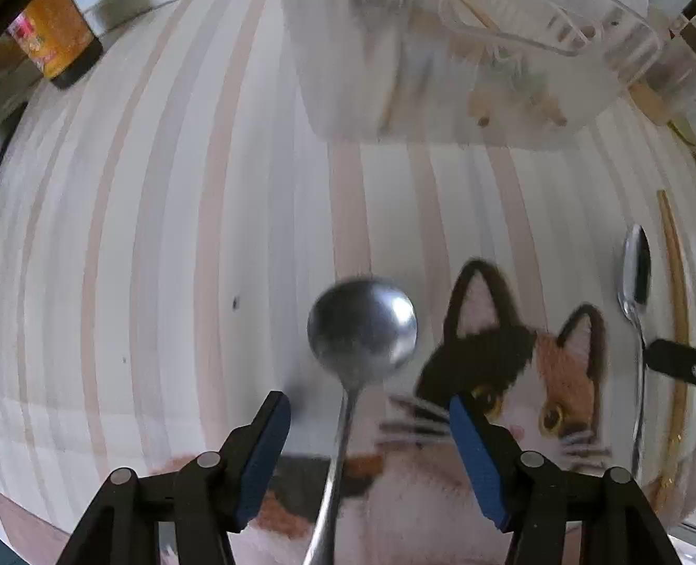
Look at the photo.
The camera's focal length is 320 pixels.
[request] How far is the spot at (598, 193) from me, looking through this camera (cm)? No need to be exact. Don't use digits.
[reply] Ten centimetres
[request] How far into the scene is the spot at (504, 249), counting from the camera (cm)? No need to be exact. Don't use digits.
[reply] Ten centimetres
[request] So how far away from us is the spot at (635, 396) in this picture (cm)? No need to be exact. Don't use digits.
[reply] Nine centimetres
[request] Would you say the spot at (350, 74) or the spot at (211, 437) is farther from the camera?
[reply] The spot at (350, 74)
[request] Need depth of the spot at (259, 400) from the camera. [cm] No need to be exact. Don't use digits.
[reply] Nine centimetres
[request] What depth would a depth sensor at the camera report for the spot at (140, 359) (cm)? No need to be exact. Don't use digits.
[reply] Nine centimetres
